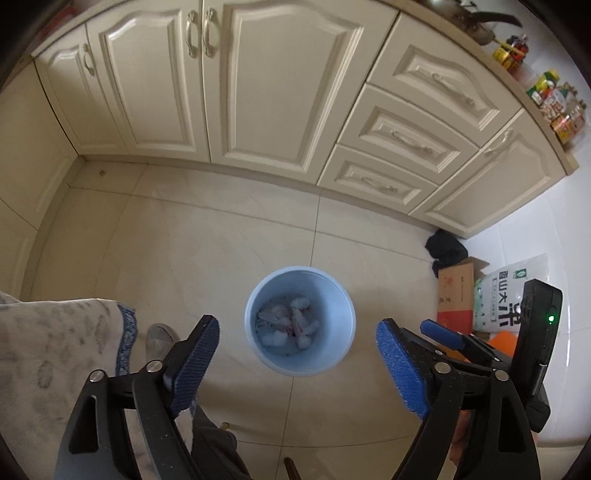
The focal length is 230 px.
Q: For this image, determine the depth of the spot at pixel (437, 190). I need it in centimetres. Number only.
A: 54
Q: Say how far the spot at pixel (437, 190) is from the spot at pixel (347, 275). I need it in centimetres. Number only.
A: 37
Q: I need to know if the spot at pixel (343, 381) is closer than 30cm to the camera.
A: no
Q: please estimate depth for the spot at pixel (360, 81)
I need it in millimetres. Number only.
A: 326
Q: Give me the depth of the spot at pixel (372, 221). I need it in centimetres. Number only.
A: 74
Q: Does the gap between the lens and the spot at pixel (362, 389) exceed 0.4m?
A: yes
